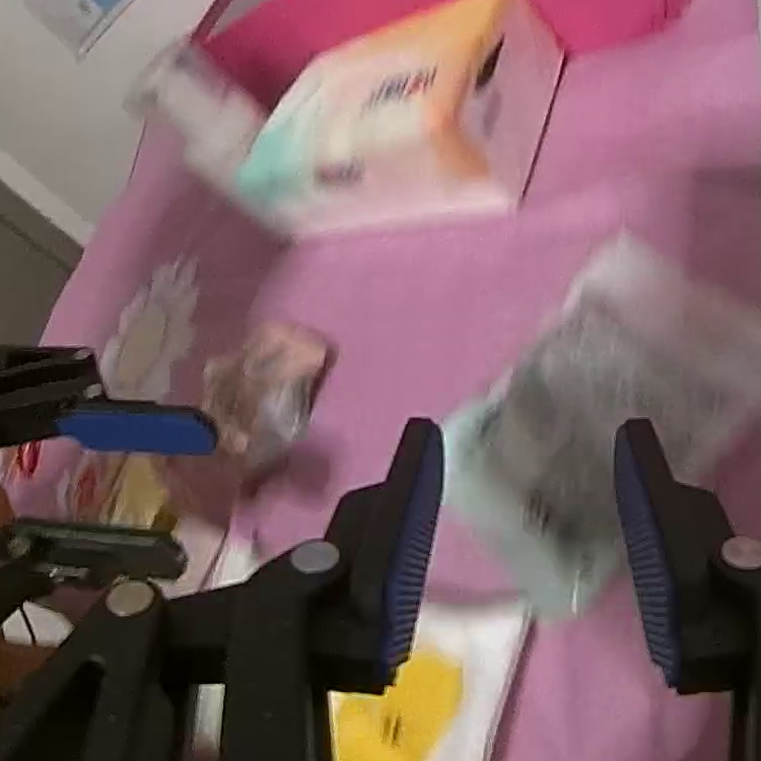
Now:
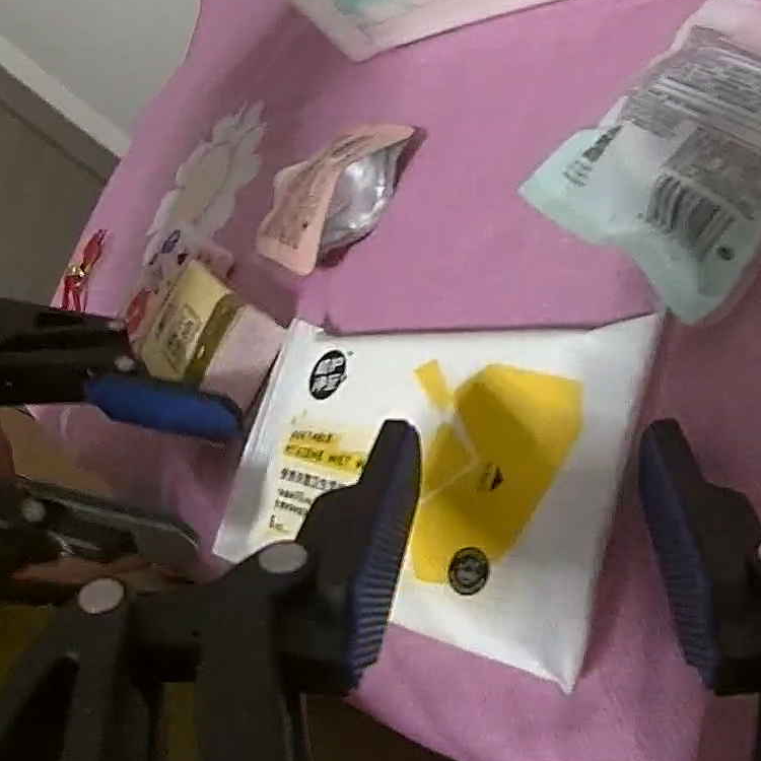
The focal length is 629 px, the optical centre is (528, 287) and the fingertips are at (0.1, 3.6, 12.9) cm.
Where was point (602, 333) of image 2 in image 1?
[482, 615]
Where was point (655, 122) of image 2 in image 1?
[534, 417]
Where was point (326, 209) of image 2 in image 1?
[249, 427]
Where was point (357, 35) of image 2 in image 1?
[274, 221]
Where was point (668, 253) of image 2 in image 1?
[539, 555]
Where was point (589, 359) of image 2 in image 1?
[469, 642]
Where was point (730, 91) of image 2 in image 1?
[608, 389]
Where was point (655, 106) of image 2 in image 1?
[537, 393]
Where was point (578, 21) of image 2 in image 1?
[479, 247]
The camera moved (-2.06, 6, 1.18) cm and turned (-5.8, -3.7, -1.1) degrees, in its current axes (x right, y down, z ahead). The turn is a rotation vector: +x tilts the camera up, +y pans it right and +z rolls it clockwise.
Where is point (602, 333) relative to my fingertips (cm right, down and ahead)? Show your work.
Same point in image 1: (482, 615)
Lens distortion: too large to triangulate
Depth by eye: about 14.1 cm
Right of the camera = (x - centre x) * depth / focal length = (602 - 528) * 14.1 / 629 = 1.7 cm
Down from the camera = (y - centre y) * depth / focal length = (333 - 287) * 14.1 / 629 = 1.0 cm
Offset = (right, down, depth) - fingertips = (1.7, 1.0, 14.1) - (0.1, 3.6, 12.9) = (1.6, -2.6, 1.2) cm
Would the fingertips close on that exact spot? no
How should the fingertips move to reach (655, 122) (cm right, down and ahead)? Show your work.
Same point in image 1: (534, 417)
Lens distortion: small
Corrected for the turn = (534, 417) rotated by (5.8, 3.7, 1.1) degrees = (572, 352)
Disparity in y = 352 - 122 = 230 px
Pixels from centre = 352 - 287 = 65 px
Depth = (focal length * move down - pixels from centre * move ahead) / disparity = (629 * 6 - 65 * 1.18) / 230 = (3774 - 76.7) / 230 = 3697.3 / 230 = 16.1 cm
Right of the camera: about 3.4 cm
Down from the camera: about -4.4 cm
Offset = (right, down, depth) - fingertips = (3.4, -4.4, 16.1) - (0.1, 3.6, 12.9) = (3.3, -8.0, 3.2) cm
Would the fingertips close on that exact spot? no
